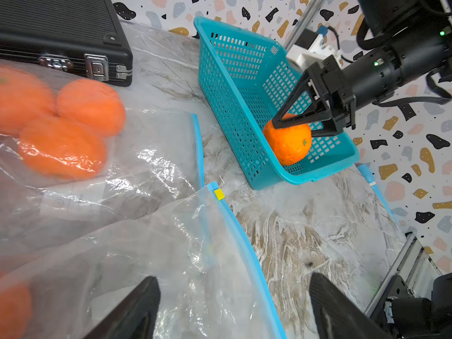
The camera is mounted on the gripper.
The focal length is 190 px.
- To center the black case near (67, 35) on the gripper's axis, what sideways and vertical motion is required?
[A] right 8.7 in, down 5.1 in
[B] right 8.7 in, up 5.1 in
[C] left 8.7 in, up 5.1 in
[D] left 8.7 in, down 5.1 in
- C
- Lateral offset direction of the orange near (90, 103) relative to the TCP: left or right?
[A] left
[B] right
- A
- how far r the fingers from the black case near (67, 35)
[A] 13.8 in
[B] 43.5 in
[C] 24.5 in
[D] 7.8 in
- A
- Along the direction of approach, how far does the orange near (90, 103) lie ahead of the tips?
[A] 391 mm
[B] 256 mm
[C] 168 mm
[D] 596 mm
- C
